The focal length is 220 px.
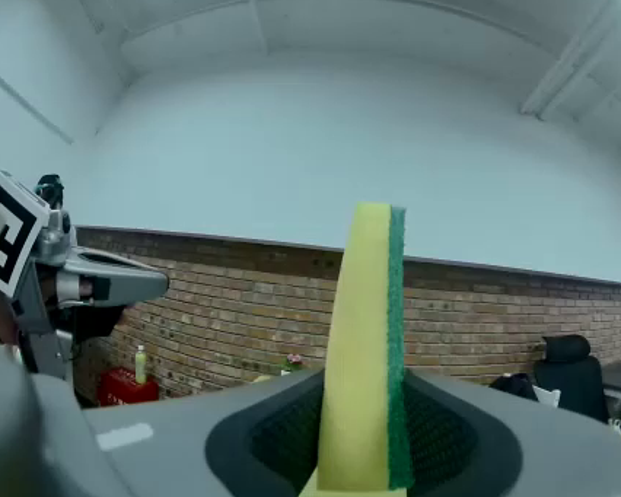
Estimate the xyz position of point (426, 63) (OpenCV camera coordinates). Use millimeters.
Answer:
(799, -1486, 1292)

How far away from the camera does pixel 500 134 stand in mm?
1051

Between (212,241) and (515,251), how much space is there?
173.6cm

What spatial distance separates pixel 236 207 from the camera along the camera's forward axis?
118.3cm

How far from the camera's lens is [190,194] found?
4.164 feet

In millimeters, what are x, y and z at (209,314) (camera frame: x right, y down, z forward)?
(-579, 354, 1212)

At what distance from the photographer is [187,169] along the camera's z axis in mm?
1320

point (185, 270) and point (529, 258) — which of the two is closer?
point (529, 258)

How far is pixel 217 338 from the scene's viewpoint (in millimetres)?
1167

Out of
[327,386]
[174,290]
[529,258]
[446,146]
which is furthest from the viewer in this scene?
[174,290]

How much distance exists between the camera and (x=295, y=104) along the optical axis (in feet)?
4.29

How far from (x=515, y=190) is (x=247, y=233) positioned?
61.38 inches

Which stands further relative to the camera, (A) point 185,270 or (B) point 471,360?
(A) point 185,270

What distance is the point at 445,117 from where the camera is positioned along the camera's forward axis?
113.6 centimetres

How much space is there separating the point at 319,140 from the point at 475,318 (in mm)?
1336

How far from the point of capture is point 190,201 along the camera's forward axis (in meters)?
1.26

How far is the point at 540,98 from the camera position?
35.63 inches

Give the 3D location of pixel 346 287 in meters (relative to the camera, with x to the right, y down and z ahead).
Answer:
(0.018, 0.020, 0.112)

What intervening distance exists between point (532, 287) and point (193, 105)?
2648 mm

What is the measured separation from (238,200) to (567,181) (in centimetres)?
221.9

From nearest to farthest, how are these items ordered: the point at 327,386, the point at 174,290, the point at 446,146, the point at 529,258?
1. the point at 327,386
2. the point at 529,258
3. the point at 446,146
4. the point at 174,290

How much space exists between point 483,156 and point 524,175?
0.32 metres

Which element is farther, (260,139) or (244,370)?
(260,139)
